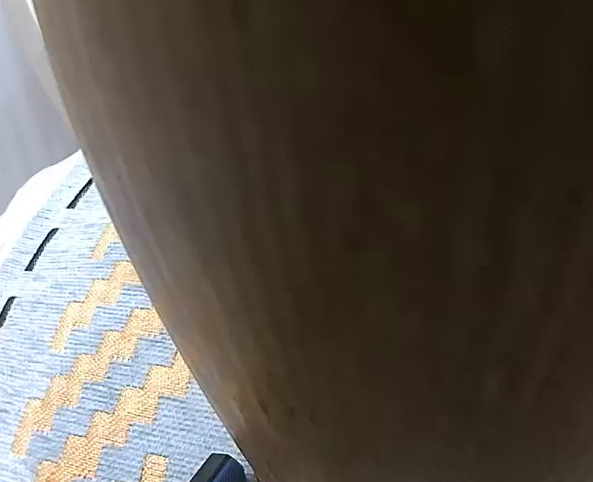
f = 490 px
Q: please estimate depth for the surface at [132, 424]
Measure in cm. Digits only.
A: 13.1
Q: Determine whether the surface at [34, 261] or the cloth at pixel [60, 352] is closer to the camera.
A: cloth at pixel [60, 352]
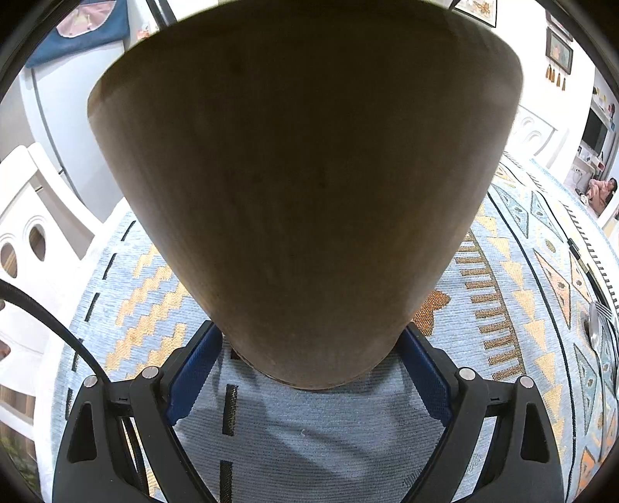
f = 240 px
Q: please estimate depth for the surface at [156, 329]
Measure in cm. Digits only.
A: 12.9
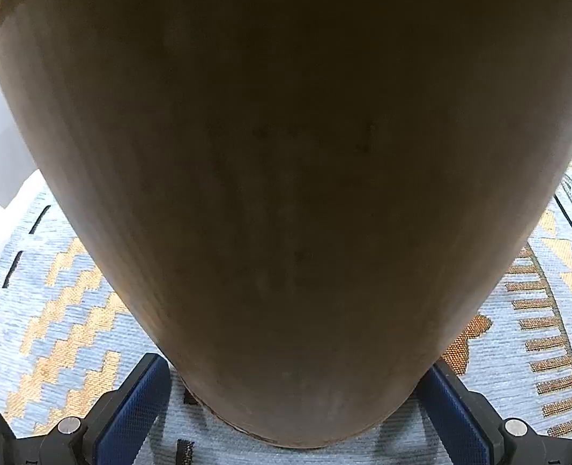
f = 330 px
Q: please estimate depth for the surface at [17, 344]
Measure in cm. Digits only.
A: 12.1
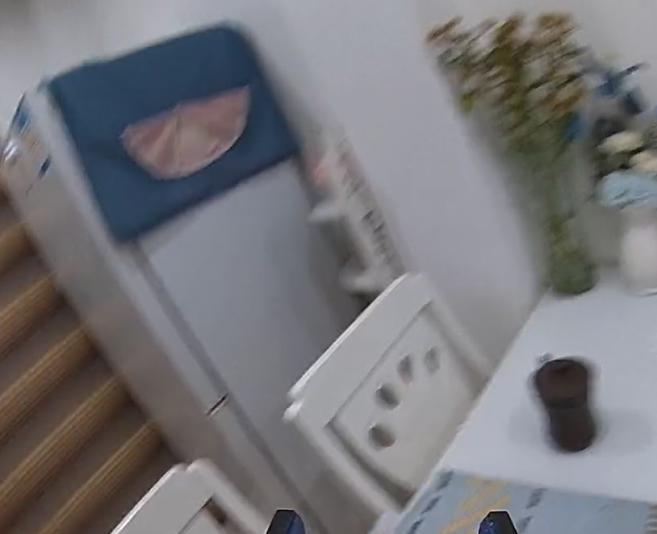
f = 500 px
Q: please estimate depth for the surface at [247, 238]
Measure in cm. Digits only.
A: 110.0
